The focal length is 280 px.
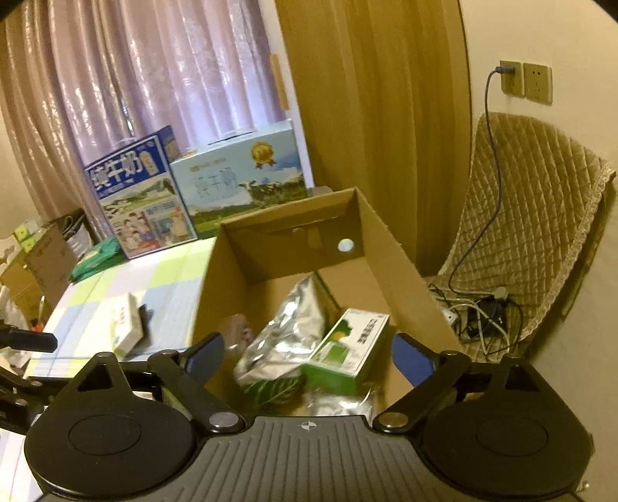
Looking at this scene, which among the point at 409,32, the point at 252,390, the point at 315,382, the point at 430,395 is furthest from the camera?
the point at 409,32

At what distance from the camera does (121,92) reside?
3.585 ft

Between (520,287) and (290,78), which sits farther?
(290,78)

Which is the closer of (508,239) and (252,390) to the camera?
(252,390)

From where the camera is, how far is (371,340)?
0.302 metres

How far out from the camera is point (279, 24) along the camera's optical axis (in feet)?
1.622

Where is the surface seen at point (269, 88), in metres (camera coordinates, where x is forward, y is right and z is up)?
(1.237, -0.185, 0.886)

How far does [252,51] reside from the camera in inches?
43.68

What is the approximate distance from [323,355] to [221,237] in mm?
226

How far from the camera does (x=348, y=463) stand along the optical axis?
0.146ft

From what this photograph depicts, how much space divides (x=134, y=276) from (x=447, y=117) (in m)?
0.924

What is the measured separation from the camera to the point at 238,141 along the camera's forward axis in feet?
1.755

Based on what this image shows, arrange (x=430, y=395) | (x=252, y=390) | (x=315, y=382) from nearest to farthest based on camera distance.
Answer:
(x=430, y=395), (x=252, y=390), (x=315, y=382)

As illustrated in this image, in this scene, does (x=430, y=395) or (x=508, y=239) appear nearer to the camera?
(x=430, y=395)

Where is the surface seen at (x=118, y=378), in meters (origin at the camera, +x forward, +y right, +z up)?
(0.064, -0.053, -0.031)

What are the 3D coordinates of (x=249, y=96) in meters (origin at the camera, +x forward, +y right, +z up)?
(1.251, -0.286, 0.851)

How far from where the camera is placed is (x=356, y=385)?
262 mm

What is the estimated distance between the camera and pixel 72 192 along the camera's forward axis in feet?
4.453

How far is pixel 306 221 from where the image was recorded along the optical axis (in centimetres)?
42.9

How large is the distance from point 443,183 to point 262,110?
3.206 feet

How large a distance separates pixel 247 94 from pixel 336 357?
1.392 m

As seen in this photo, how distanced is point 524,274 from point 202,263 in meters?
0.719

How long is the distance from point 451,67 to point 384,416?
0.865 m
